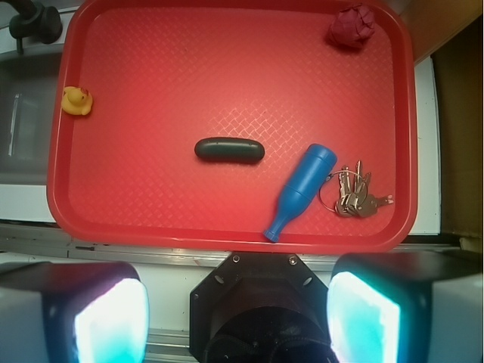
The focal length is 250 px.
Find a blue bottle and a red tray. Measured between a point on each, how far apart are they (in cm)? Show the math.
Blue bottle: at (299, 191), depth ≈ 24.9 cm
Red tray: at (227, 45), depth ≈ 29.1 cm
Difference across the image ≈ 18.7 cm
Depth difference = 29.1 − 24.9 = 4.2 cm
Total distance = √(difference across the image² + depth difference²) = √(18.7² + 4.2²) = 19.2 cm
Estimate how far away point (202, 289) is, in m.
0.252
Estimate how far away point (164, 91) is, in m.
0.290
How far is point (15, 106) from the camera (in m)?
0.315
